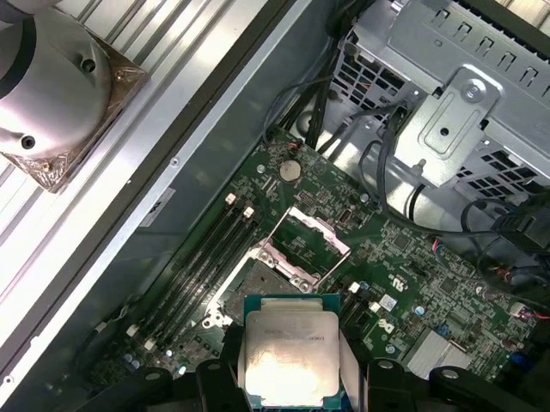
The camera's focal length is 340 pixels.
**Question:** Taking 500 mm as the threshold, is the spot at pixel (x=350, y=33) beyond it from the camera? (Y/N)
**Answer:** N.

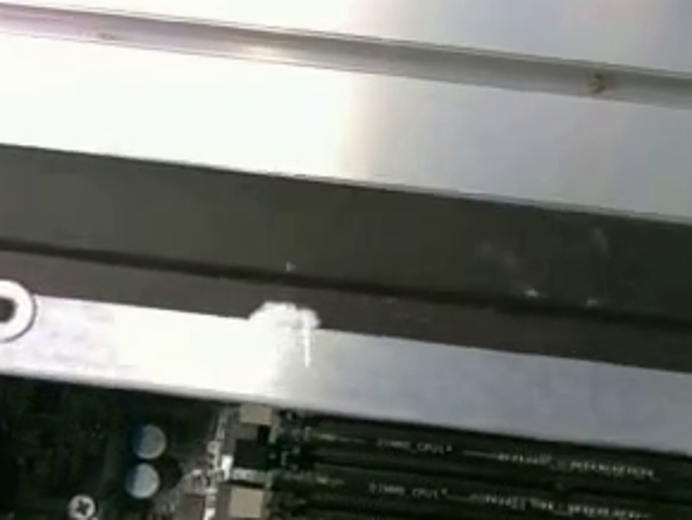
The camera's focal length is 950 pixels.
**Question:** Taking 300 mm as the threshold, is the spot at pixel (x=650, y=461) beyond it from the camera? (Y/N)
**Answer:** N.

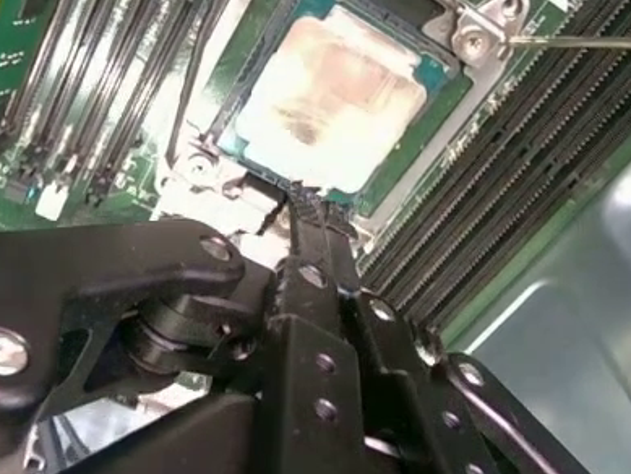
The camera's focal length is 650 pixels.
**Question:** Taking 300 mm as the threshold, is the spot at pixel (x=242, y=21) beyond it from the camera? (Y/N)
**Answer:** N.

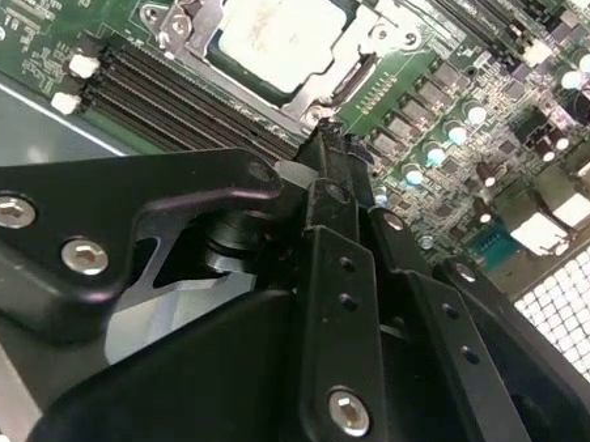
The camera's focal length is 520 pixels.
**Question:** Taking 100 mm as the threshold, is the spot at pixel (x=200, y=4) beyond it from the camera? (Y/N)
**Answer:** Y.

